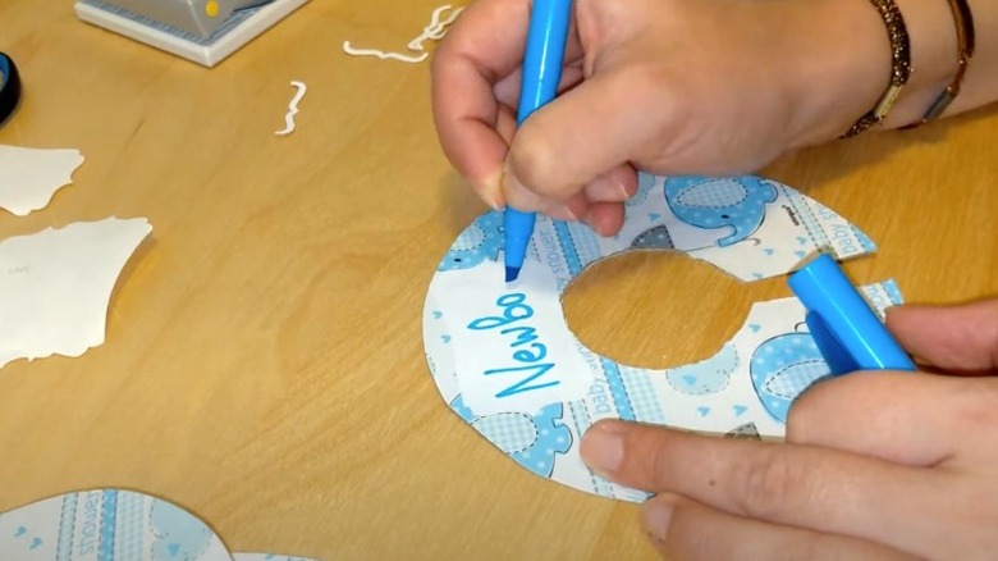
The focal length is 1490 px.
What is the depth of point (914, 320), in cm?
36.9
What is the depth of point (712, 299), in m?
0.402
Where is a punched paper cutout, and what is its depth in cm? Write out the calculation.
Position in the image: (585, 387)
Edge pixels: (435, 375), (873, 249)
Size in pixels = √((873 - 435)² + (375 - 249)²) = 456 px
Physical size ≈ 12.0 cm
Depth = focal length × physical size / size in pixels = 1490 × 12.0 / 456 = 39.2 cm
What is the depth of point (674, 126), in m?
0.394
